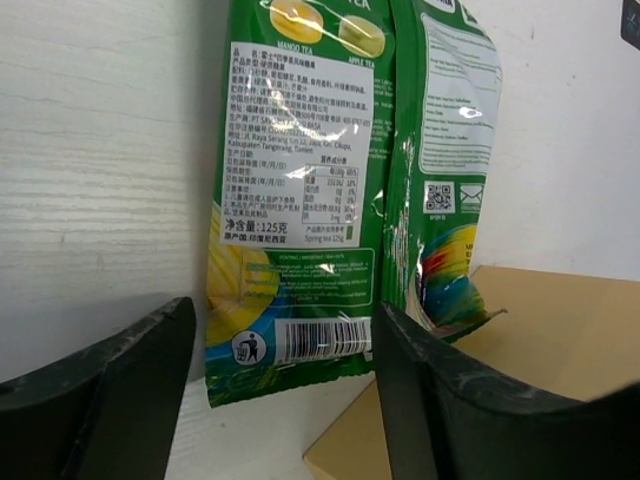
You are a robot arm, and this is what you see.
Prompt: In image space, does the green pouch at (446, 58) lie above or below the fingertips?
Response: above

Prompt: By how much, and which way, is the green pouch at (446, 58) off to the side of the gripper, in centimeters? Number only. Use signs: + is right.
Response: +5.8

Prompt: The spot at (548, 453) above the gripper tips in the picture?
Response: no

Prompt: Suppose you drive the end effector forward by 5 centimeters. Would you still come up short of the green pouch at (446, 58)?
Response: yes

